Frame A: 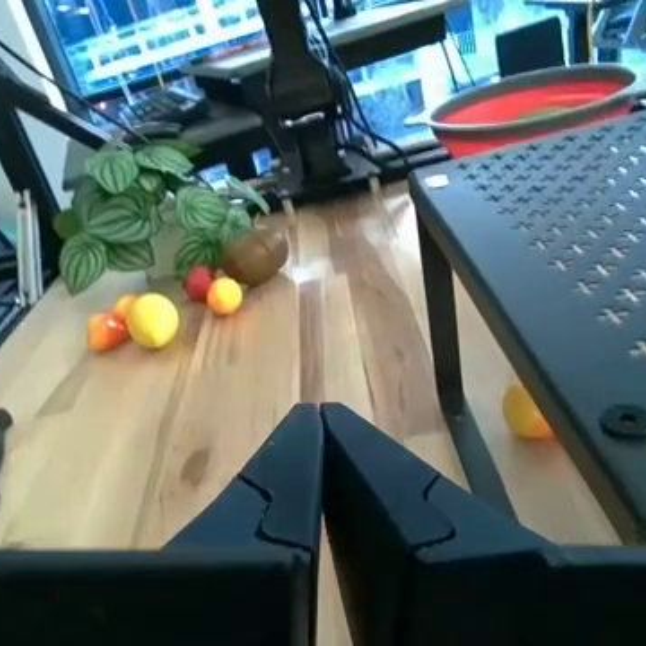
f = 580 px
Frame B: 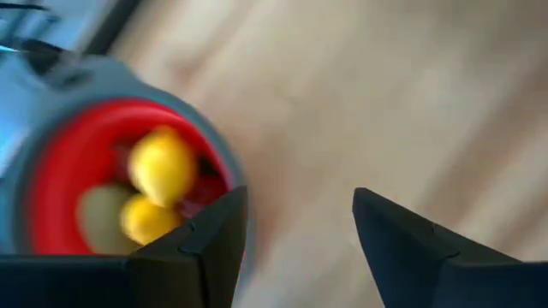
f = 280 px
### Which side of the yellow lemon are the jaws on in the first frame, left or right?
Right

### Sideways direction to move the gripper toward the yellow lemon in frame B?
Left

